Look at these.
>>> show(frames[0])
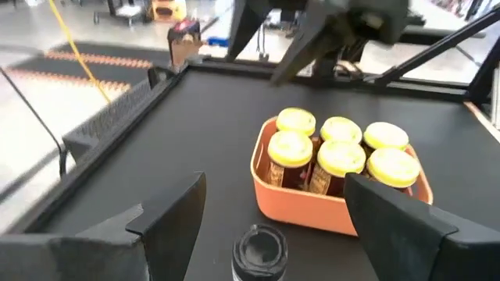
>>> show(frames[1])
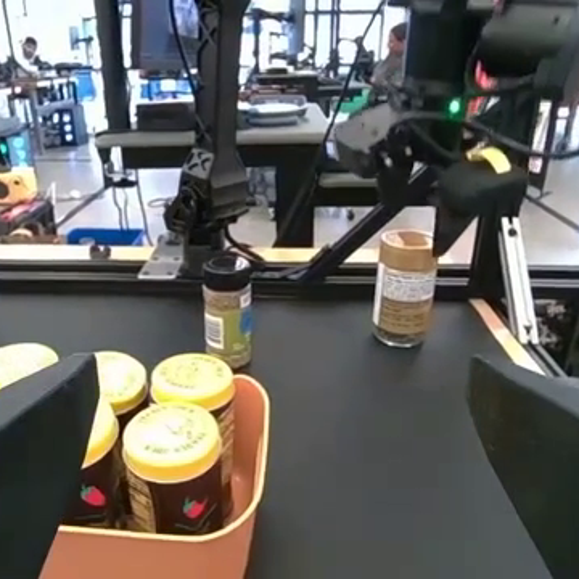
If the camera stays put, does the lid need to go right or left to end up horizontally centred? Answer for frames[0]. Left.
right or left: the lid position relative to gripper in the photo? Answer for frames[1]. Left.
